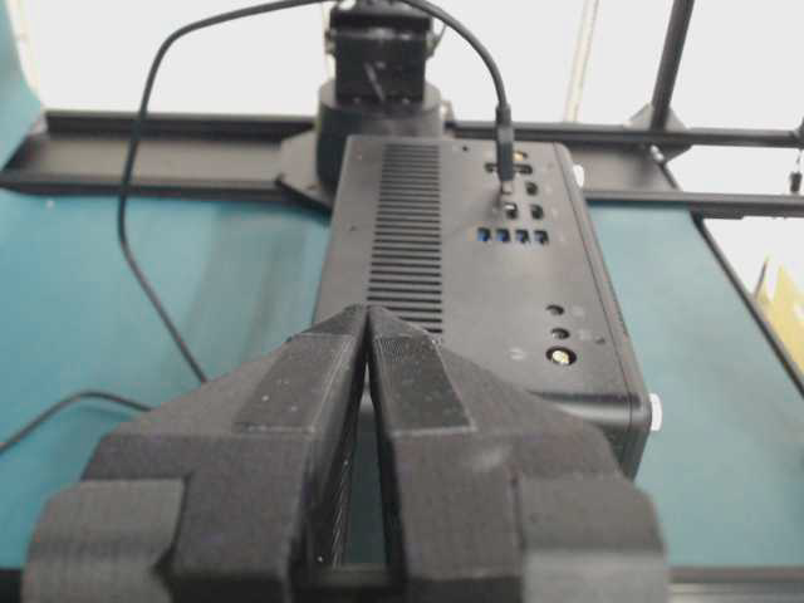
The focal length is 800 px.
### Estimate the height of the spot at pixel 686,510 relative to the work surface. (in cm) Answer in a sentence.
Measured up from the work surface, the spot at pixel 686,510 is at 0.0 centimeters.

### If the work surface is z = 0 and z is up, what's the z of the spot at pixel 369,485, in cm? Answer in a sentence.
Measured up from the work surface, the spot at pixel 369,485 is at 16.6 centimeters.

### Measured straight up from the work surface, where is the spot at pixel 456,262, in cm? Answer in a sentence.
Measured up from the work surface, the spot at pixel 456,262 is at 20.6 centimeters.

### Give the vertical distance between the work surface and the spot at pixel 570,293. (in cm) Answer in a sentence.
The spot at pixel 570,293 is 20.6 centimeters above the work surface.

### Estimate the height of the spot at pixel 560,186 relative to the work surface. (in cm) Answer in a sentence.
Measured up from the work surface, the spot at pixel 560,186 is at 20.3 centimeters.

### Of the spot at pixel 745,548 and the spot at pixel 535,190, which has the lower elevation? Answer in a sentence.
Of the spot at pixel 745,548 and the spot at pixel 535,190, the spot at pixel 745,548 is lower.

